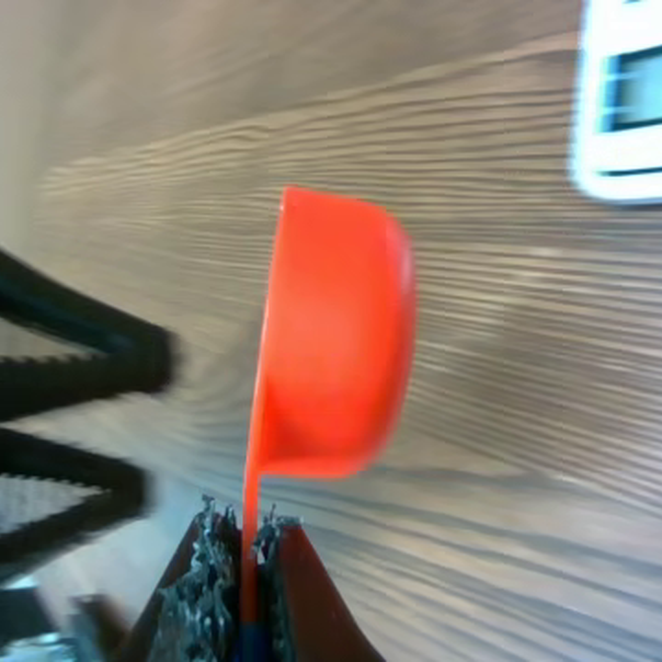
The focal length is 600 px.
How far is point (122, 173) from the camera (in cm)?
55.2
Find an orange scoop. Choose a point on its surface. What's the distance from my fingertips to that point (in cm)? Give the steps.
Where the fingertips would meet: at (262, 547), depth ~ 9.5 cm
Orange scoop: at (339, 306), depth ~ 9.1 cm
Forward = object depth - fingertip depth = 9.1 - 9.5 = -0.4 cm
Right of the fingertips ~ 1.2 cm
Down from the fingertips ~ -3.8 cm
Total distance = sqrt(forward**2 + right**2 + down**2) = sqrt((-0.4)**2 + 1.2**2 + (-3.8)**2) = 4.0 cm
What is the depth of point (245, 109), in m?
0.398
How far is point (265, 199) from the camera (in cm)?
36.4
